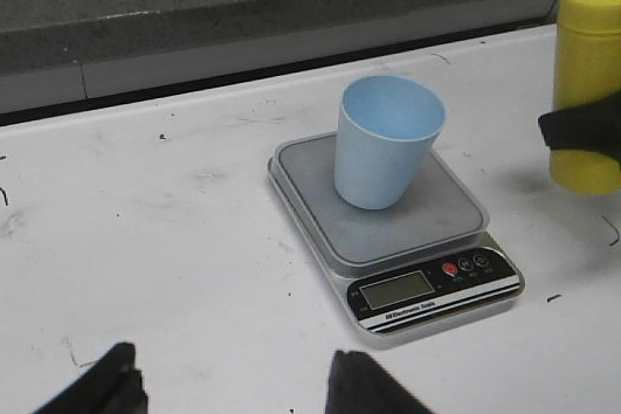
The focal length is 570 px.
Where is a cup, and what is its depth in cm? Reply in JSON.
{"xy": [391, 119], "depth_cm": 44.5}
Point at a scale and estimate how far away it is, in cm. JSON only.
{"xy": [416, 269], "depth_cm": 44.6}
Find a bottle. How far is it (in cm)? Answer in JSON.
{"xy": [588, 29], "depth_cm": 38.7}
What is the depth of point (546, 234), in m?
0.510
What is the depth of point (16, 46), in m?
0.499
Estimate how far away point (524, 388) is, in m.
0.411
